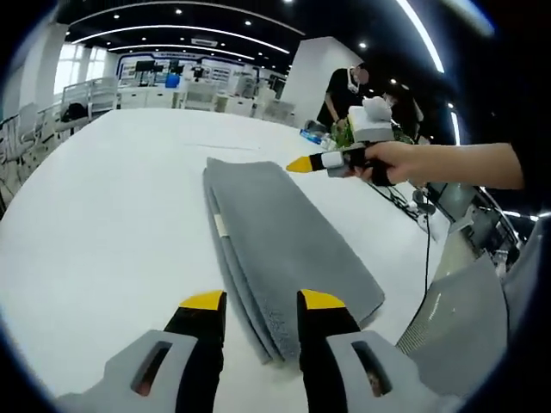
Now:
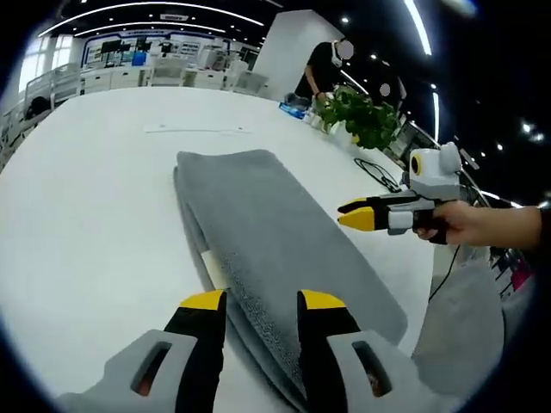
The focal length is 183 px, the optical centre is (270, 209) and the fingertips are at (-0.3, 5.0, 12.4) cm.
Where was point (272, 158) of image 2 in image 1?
[279, 169]
